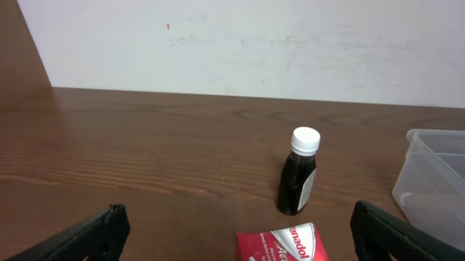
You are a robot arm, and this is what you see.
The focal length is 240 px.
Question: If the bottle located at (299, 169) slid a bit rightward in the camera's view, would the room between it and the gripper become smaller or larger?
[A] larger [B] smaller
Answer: [A]

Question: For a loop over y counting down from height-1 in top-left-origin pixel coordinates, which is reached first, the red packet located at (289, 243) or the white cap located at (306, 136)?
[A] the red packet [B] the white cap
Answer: [A]

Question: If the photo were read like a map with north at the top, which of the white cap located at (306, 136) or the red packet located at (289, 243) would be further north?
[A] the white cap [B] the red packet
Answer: [A]

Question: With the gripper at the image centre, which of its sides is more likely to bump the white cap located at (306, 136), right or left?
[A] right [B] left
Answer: [A]

